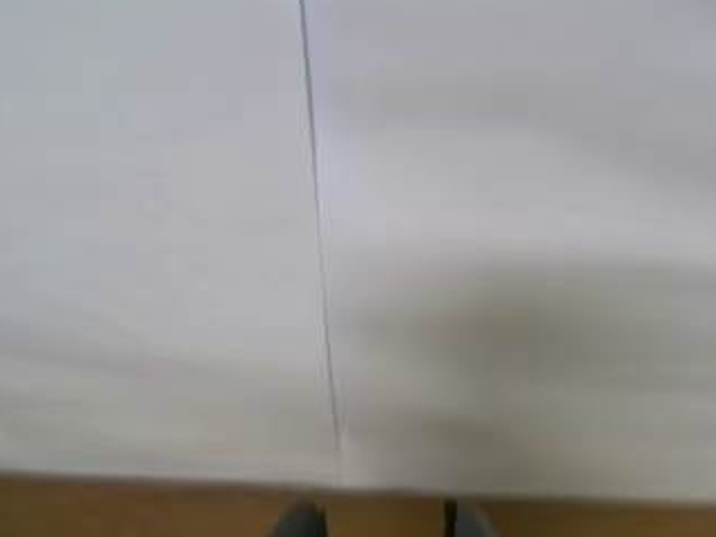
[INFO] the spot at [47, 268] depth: 39.2cm
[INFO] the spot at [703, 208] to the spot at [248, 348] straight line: 24.9cm
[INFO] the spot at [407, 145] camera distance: 31.9cm
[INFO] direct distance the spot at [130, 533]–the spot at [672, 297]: 37.4cm
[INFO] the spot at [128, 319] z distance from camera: 41.3cm
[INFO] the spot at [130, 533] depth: 48.5cm
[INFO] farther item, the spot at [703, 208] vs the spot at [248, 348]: the spot at [248, 348]
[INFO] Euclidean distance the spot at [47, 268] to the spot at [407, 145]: 20.6cm
